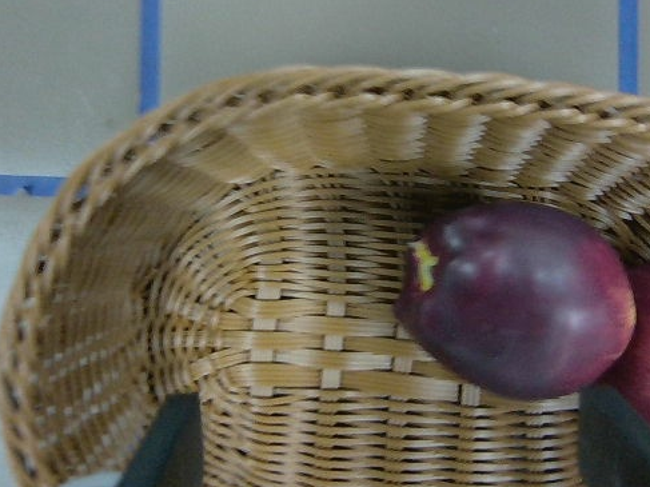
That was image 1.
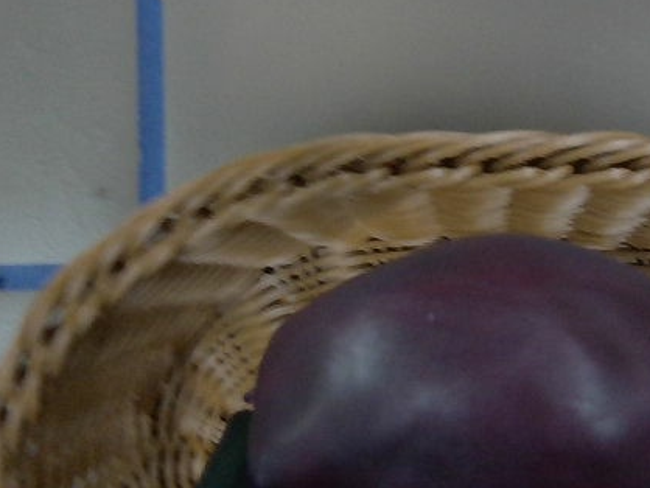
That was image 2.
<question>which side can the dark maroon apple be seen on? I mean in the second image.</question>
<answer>Right</answer>
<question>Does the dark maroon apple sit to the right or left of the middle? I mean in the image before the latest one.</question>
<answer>Right</answer>
